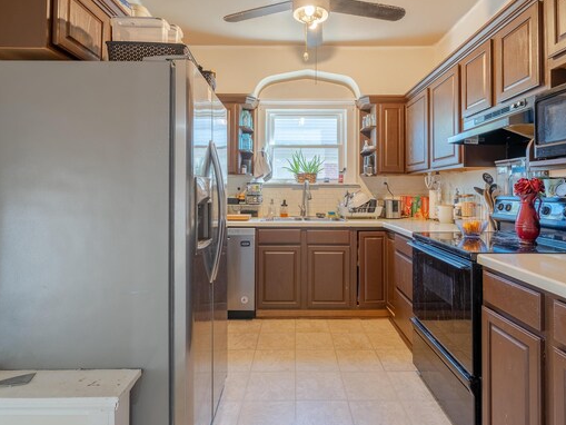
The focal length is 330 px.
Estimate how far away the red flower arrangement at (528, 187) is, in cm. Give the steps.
Edges: (513, 188), (544, 185)
Actual span ≈ 16.7 cm
Apparent span = sqrt((544 - 513)^2 + (188 - 185)^2) = 31 px
Distance = focal length * actual span / apparent span = 330 * 16.7 / 31 = 177.8 cm
